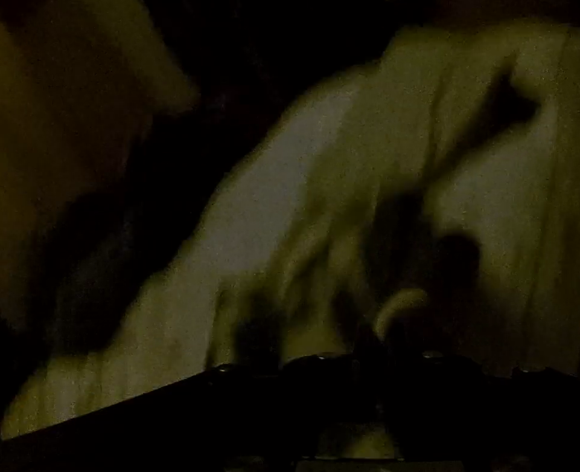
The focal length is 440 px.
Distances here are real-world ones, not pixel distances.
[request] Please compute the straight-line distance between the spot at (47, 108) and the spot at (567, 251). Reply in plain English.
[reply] The spot at (47, 108) and the spot at (567, 251) are 7.5 ft apart.
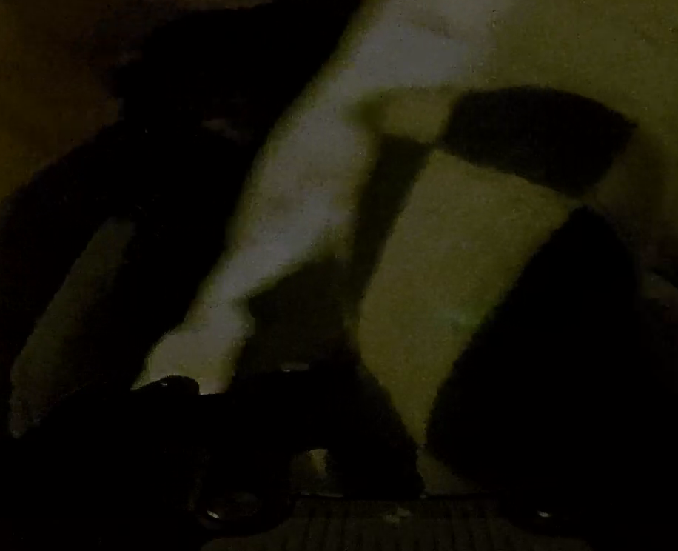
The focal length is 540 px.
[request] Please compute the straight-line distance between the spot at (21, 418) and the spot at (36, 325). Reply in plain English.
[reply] The spot at (21, 418) and the spot at (36, 325) are 0.3 ft apart.
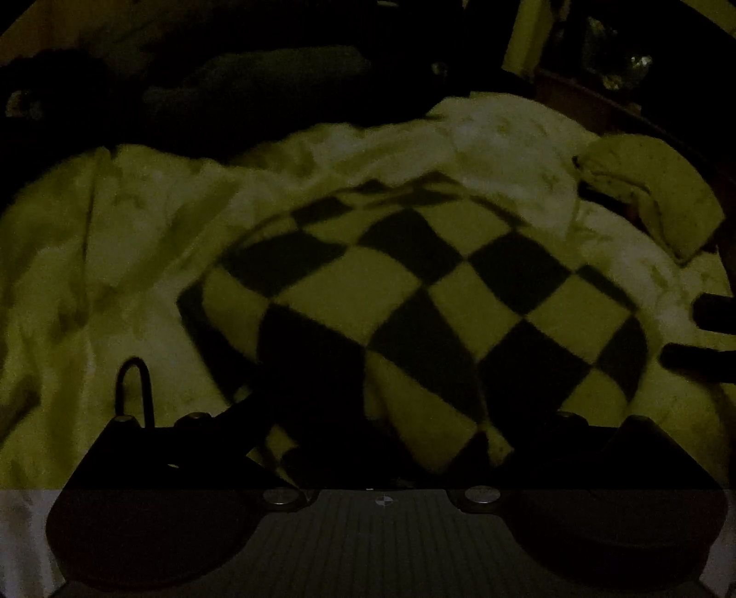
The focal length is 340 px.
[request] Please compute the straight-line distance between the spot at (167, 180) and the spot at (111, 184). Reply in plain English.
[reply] The spot at (167, 180) and the spot at (111, 184) are 0.2 ft apart.
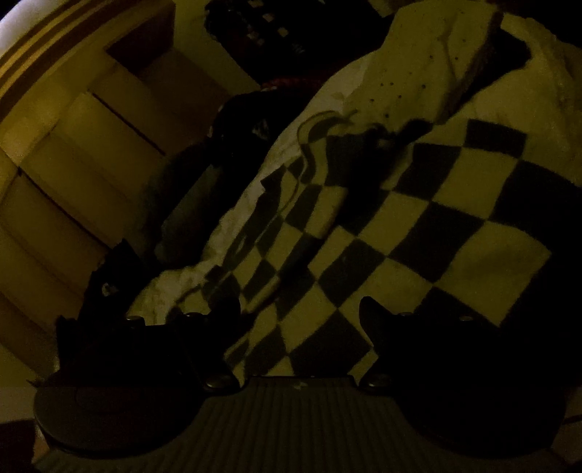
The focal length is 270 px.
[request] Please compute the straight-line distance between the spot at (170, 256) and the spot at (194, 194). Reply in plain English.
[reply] The spot at (170, 256) and the spot at (194, 194) are 0.5 ft apart.
